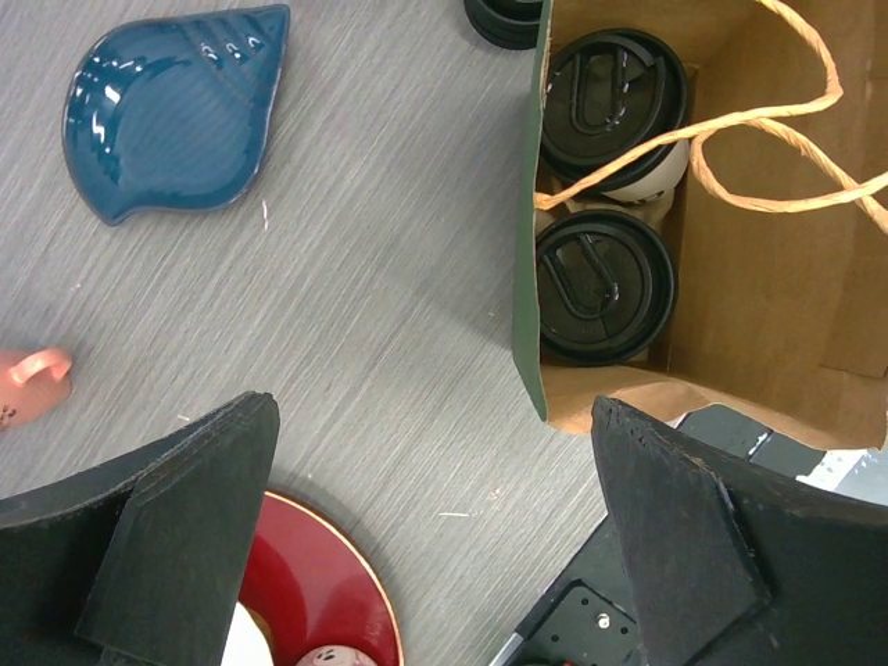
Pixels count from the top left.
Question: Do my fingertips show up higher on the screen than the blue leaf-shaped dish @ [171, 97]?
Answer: No.

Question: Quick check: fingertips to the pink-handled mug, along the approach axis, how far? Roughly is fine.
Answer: Something like 156 mm.

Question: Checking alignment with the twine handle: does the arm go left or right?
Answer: My answer: right.

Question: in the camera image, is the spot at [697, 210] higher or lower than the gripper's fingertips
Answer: The spot at [697, 210] is higher in the camera image.

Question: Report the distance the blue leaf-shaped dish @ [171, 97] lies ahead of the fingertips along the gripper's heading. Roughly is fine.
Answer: It's 342 mm.

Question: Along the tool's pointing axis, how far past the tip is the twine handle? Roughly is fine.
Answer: Approx. 78 mm.

